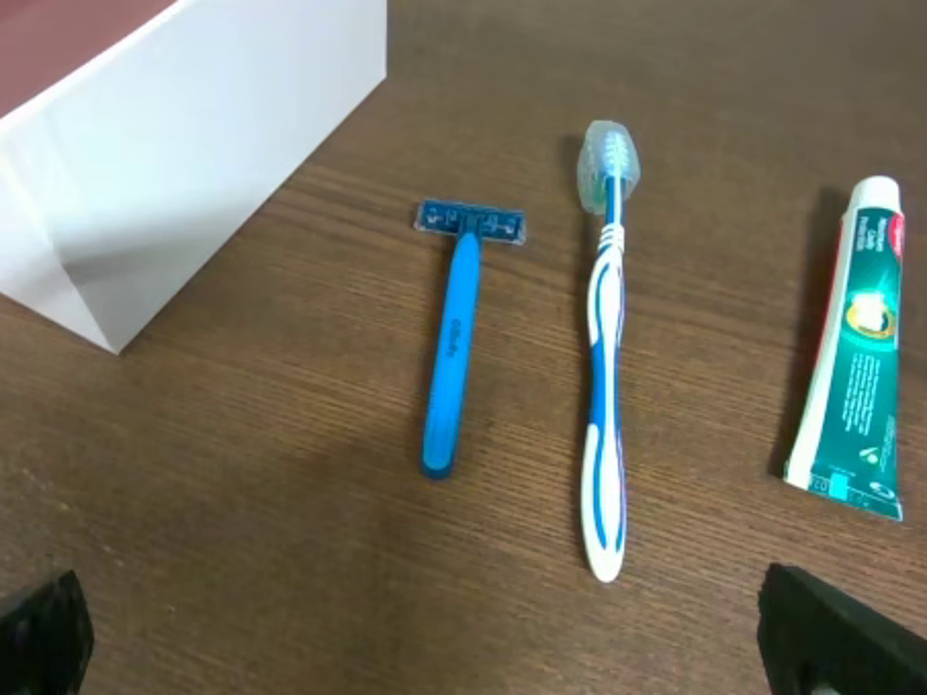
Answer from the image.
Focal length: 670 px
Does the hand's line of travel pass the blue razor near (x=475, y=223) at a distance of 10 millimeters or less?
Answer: no
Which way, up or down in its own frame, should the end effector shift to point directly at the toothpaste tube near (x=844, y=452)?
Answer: down
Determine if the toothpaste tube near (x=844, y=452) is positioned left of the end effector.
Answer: no
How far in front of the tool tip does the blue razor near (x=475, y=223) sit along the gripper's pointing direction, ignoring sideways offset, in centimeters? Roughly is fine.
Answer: ~19 centimeters
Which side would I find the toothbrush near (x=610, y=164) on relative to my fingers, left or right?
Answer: right
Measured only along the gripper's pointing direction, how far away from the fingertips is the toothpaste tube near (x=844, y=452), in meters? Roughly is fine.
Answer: ~0.11 meters
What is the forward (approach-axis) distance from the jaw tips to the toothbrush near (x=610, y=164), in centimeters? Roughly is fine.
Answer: ~20 centimeters
